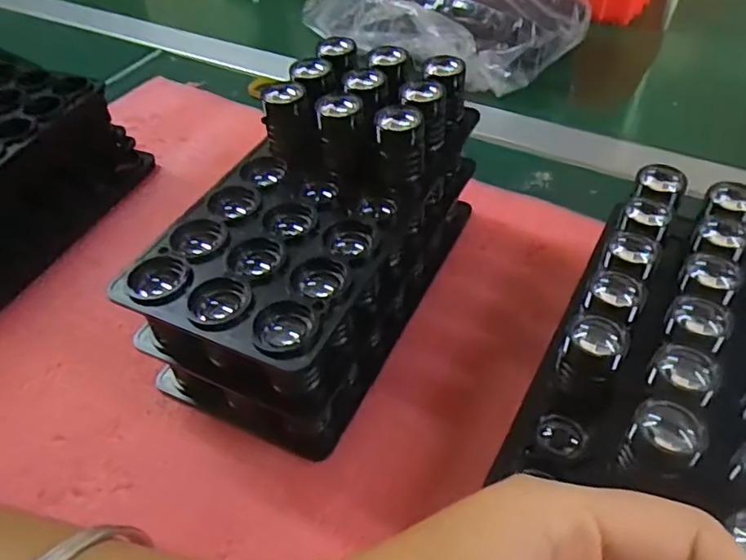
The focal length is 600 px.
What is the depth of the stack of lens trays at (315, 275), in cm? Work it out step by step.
Endpoints: (452, 56), (230, 422)
True size ~ 21.5 cm
Size in the image = sqrt((452 - 230)**2 + (422 - 56)**2) = 428 px
Distance from the camera = focal length * true size / size in the image = 600 * 21.5 / 428 = 30.1 cm
